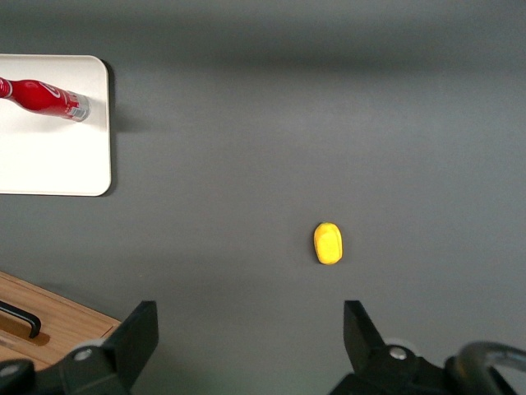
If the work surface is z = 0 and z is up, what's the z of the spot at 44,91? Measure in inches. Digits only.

4.8

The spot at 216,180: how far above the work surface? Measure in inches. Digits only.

0.0

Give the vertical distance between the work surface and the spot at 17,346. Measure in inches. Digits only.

6.2

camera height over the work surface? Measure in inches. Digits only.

24.2

